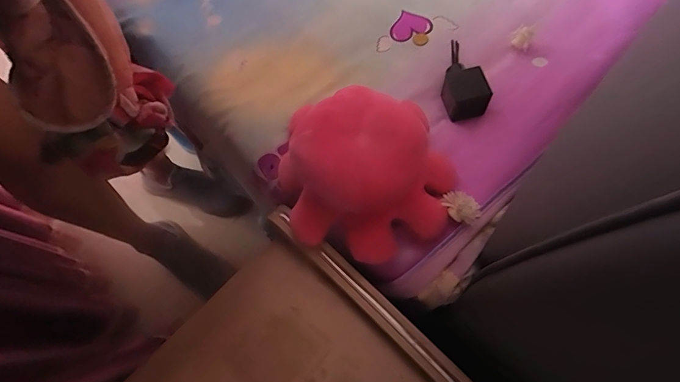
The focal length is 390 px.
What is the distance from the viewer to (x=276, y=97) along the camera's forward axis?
49.8 centimetres

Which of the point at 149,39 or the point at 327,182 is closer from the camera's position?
the point at 327,182

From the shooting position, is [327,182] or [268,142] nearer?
[327,182]

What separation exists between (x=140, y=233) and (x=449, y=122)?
0.64m

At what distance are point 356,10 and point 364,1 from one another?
21 millimetres

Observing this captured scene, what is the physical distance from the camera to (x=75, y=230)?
0.88 metres

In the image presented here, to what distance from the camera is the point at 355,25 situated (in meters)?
0.56

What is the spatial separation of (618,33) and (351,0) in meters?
0.38

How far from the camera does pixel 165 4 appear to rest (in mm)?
562

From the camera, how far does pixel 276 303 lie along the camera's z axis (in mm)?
430

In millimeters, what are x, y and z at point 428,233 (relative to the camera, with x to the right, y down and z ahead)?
(92, 44, 406)

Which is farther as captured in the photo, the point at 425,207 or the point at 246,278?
the point at 246,278

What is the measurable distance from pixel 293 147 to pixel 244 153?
0.14m

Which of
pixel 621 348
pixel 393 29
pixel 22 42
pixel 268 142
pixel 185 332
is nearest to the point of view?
pixel 22 42

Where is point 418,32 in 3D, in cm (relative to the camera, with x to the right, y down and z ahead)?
(10.9, -22.0, 54.1)

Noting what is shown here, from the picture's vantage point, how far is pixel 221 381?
404mm

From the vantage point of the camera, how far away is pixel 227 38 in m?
0.54

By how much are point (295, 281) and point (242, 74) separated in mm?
277

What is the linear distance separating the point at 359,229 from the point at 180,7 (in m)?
0.42

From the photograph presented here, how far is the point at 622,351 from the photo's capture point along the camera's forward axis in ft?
1.11

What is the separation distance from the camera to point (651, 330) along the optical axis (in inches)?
12.19

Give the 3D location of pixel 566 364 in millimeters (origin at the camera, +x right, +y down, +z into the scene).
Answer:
(220, 169, 379)

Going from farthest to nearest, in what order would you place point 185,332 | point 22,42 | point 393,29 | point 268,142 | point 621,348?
point 393,29
point 268,142
point 185,332
point 621,348
point 22,42
